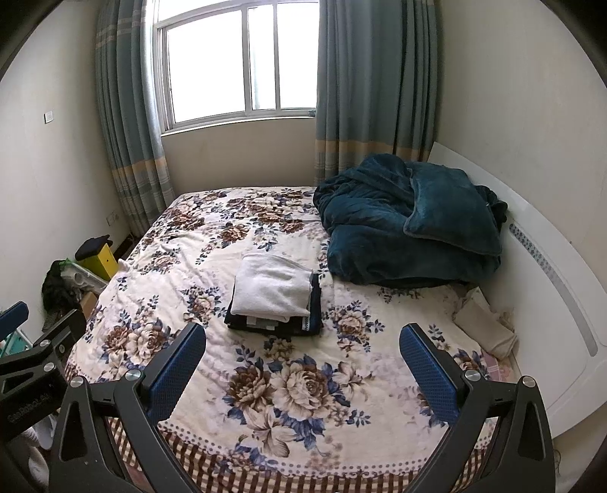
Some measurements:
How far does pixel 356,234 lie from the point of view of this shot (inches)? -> 37.4 in.
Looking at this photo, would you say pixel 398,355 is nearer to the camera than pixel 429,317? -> Yep.
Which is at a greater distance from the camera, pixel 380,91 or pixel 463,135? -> Pixel 380,91.
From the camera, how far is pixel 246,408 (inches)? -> 23.4 in.
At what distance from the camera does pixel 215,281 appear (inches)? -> 39.4 in.
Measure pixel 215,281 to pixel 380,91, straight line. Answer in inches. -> 65.2 in.
